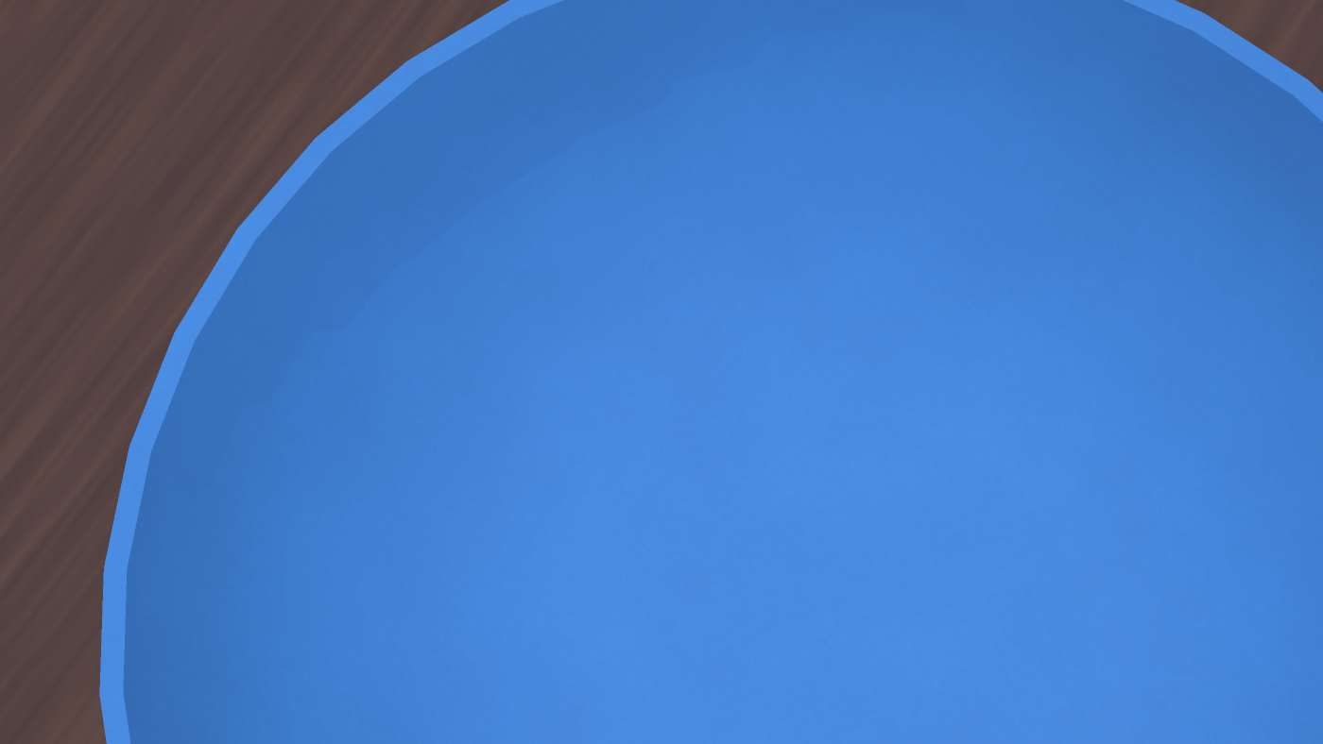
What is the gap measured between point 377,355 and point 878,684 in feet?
0.283

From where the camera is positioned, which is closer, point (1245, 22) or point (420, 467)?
point (420, 467)

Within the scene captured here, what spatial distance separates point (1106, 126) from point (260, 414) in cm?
12.5

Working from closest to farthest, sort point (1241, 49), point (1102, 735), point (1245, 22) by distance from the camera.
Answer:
point (1241, 49), point (1102, 735), point (1245, 22)

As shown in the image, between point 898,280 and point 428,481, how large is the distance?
0.248 feet

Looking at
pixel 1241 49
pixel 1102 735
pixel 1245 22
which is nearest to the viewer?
pixel 1241 49

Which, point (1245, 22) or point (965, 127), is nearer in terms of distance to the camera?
point (965, 127)

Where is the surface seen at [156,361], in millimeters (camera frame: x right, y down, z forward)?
(-79, -2, 375)

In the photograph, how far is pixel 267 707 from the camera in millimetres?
328

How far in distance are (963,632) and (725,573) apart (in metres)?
0.036

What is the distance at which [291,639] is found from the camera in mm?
334

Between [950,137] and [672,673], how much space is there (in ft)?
0.288

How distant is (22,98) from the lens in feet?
1.278

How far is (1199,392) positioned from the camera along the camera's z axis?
34.6 centimetres

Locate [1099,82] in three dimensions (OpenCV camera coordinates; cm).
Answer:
(6.1, -4.0, 33.5)

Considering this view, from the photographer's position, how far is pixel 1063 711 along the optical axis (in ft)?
1.133

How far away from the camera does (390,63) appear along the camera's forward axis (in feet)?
1.270

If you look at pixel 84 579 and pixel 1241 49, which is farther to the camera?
pixel 84 579

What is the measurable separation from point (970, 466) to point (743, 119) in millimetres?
61

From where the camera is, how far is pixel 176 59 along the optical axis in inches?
15.34

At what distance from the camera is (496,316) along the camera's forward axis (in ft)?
1.155

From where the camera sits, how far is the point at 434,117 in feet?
1.088

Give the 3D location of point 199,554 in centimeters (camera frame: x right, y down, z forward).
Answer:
(-6.2, 2.4, 32.2)
